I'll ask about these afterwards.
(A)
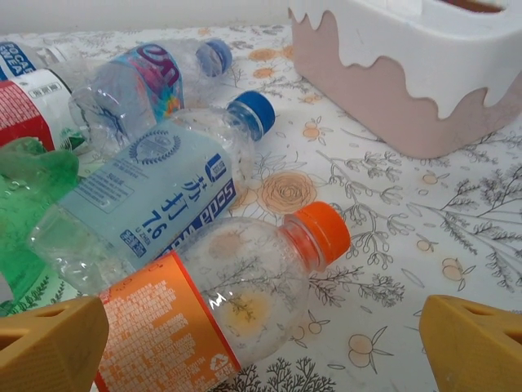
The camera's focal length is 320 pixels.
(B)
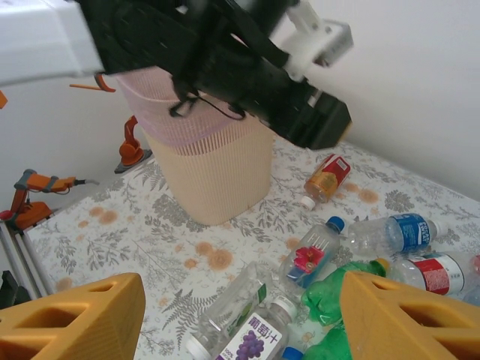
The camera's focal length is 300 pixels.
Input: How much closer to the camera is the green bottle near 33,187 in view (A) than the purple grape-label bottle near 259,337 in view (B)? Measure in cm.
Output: 24.0
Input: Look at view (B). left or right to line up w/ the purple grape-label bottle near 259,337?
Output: right
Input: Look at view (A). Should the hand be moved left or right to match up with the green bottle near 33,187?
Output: left
